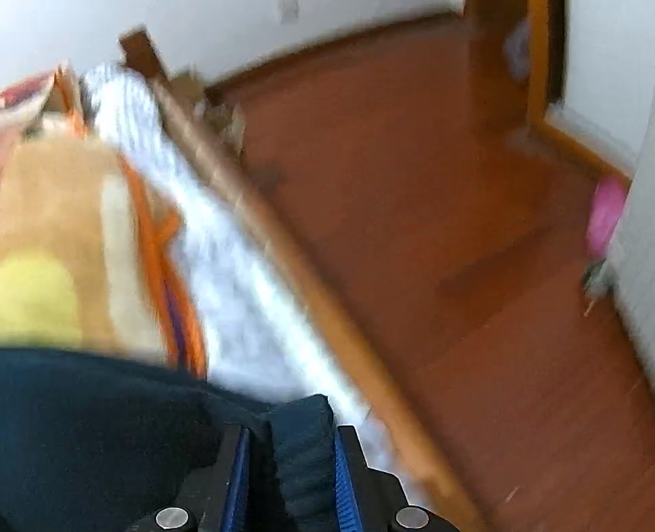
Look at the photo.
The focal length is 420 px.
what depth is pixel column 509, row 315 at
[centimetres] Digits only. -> 69
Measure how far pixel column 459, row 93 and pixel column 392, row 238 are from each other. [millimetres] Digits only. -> 694
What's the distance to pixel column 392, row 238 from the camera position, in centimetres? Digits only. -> 85
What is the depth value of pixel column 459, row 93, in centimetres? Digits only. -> 122
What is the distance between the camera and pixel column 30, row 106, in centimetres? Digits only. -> 38
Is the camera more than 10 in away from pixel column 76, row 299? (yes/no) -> No.
